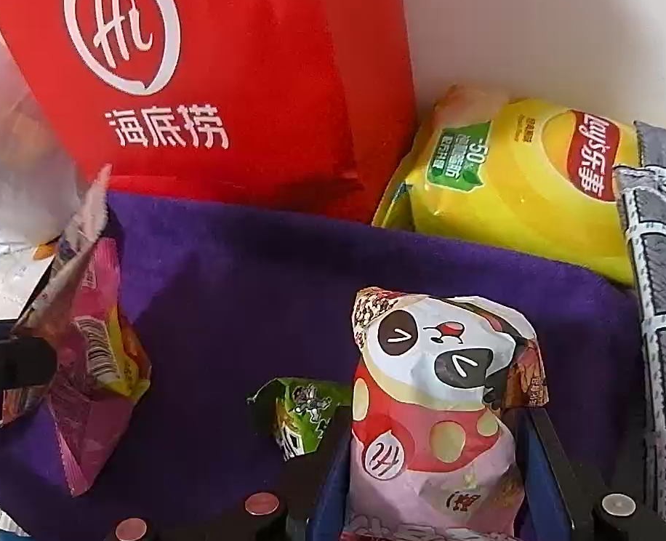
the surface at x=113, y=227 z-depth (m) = 0.294
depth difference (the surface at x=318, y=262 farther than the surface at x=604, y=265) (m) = 0.047
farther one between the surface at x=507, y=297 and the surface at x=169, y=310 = surface at x=169, y=310
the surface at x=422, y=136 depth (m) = 0.243
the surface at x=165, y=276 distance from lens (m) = 0.272
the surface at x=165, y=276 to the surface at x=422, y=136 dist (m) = 0.177
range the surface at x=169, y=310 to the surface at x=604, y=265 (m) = 0.241
